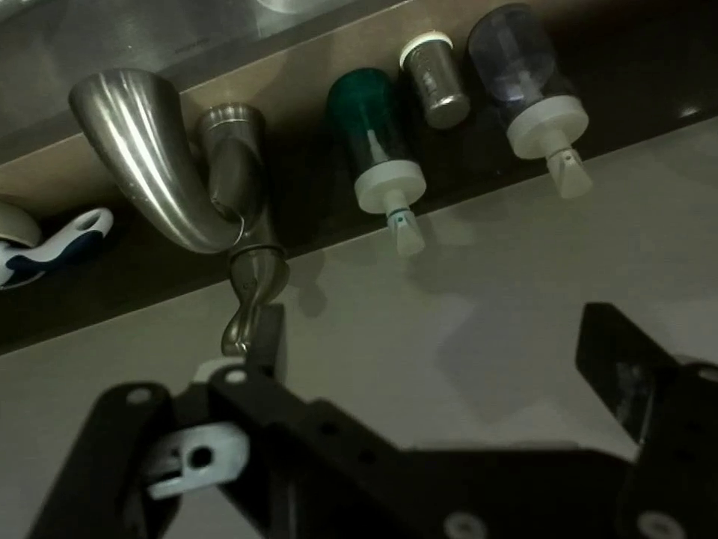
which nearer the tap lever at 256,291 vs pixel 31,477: the tap lever at 256,291
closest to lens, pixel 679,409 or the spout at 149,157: pixel 679,409
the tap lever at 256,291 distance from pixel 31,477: 337 millimetres
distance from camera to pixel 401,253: 435 millimetres
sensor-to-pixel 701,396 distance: 111 millimetres
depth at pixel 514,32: 453 millimetres
